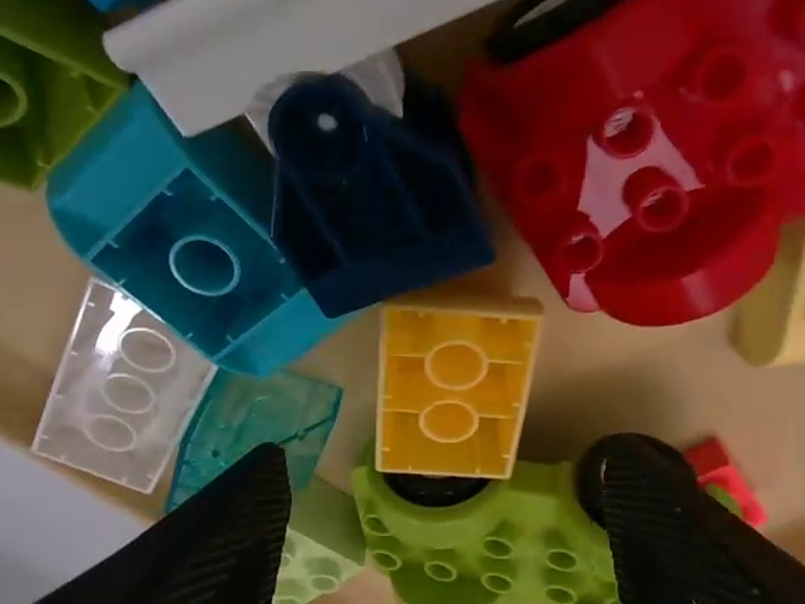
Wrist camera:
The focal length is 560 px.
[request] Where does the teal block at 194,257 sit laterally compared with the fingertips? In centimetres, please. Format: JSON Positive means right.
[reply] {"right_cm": -4.7}
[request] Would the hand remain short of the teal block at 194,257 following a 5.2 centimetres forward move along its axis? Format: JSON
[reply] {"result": false}
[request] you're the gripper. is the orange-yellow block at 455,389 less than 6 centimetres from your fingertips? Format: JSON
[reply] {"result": true}
